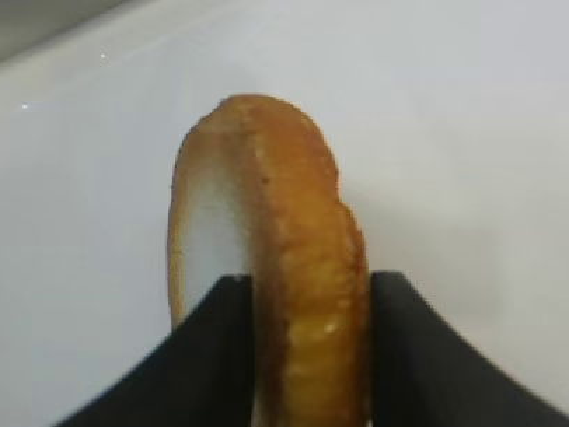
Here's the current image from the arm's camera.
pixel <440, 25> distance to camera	18.5 centimetres.
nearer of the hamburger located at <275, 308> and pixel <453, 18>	The hamburger located at <275, 308>.
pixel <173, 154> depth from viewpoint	20.9 centimetres.
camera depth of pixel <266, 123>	12.1 centimetres.
